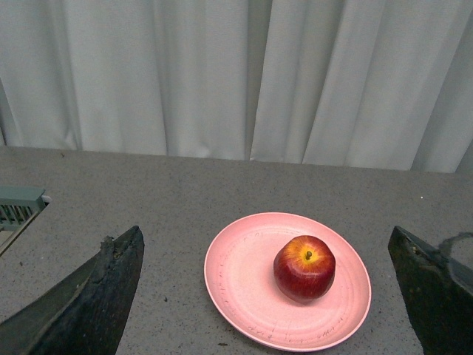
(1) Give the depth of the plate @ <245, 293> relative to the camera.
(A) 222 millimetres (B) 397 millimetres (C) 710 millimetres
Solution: B
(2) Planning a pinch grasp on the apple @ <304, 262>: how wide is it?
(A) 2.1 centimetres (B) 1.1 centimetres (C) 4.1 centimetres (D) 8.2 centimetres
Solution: D
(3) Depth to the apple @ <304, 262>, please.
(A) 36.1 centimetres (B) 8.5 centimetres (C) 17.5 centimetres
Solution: A
